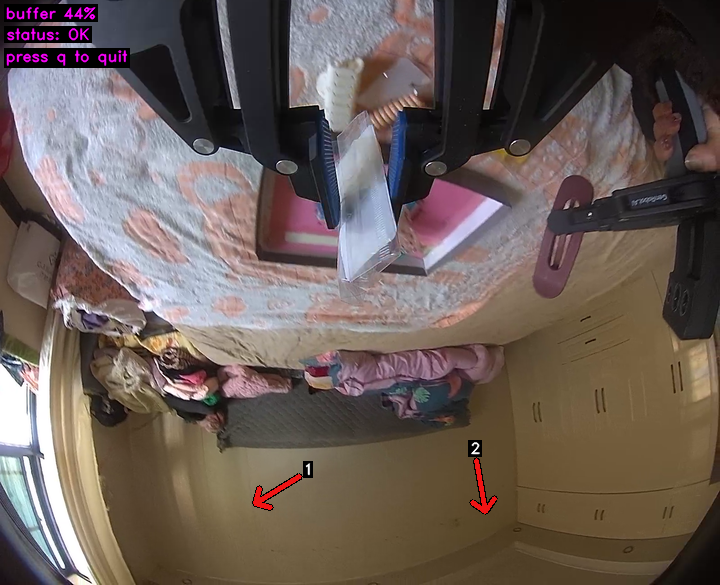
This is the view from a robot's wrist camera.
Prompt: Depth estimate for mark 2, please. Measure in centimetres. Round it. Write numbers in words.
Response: One hundred ninety-nine centimetres.

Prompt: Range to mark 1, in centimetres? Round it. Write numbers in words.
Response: One hundred sixty-five centimetres.

